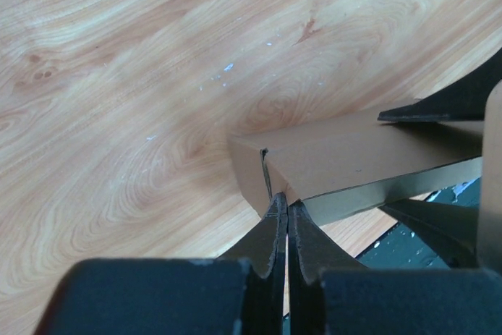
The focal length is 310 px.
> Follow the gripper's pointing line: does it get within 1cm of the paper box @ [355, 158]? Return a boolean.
false
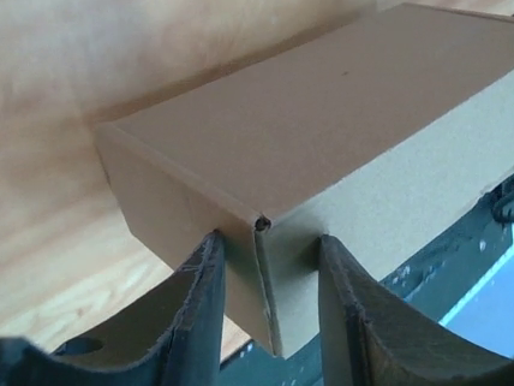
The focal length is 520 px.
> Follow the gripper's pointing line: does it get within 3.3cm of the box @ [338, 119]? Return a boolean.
true
